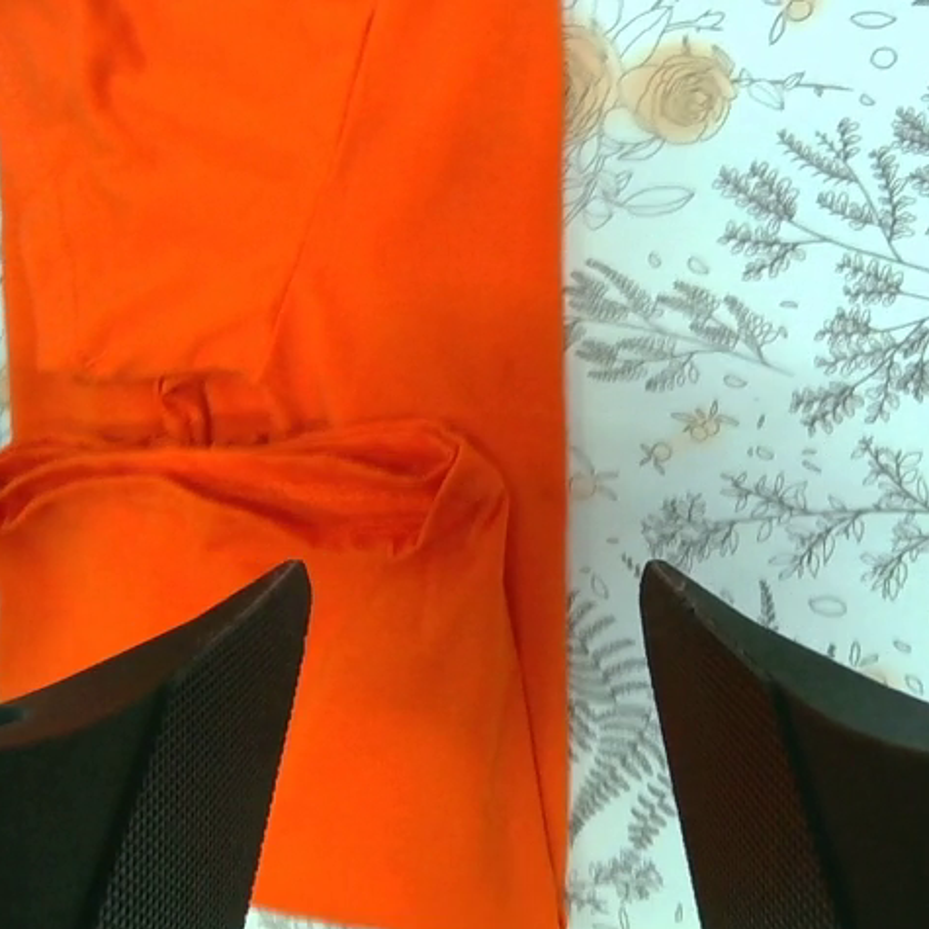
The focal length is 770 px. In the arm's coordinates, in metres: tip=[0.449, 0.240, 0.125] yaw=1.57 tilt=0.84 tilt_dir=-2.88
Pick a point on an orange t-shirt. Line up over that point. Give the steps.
Orange t-shirt: pixel (280, 216)
Where the gripper would land: (564, 517)
Error right in the picture ≈ -0.092 m
Error up in the picture ≈ 0.097 m
Picture right, in the arm's axes = (cos(yaw), sin(yaw)) = (cos(1.57), sin(1.57)) = (0.001, 1.000)
Picture up, in the arm's axes = (-sin(yaw), cos(yaw)) = (-1.000, 0.001)
Move = error right * picture right + error up * picture up = -0.092 * (0.001, 1.000) + 0.097 * (-1.000, 0.001) = (-0.097, -0.092) m
New position = tip + move = (0.449, 0.240) + (-0.097, -0.092) = (0.352, 0.148) m
Distance to move = sqrt((-0.097)^2 + (-0.092)^2) = 0.134 m
Lined up already (within 0.02 m)? 0.134 >= 0.02, so no
